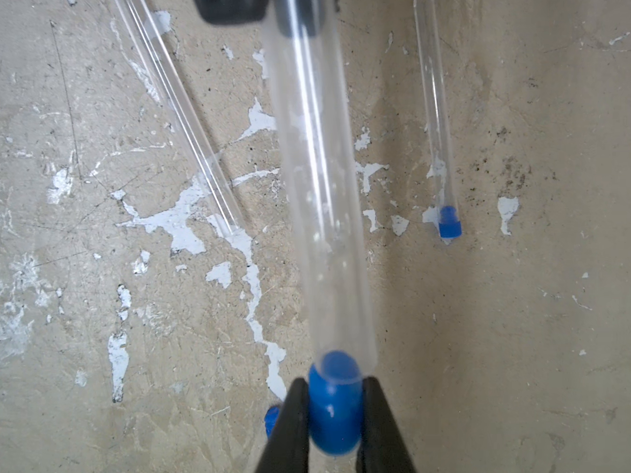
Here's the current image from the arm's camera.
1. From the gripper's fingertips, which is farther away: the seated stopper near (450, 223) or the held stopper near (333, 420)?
the seated stopper
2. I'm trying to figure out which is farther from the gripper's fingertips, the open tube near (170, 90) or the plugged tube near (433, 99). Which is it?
the plugged tube
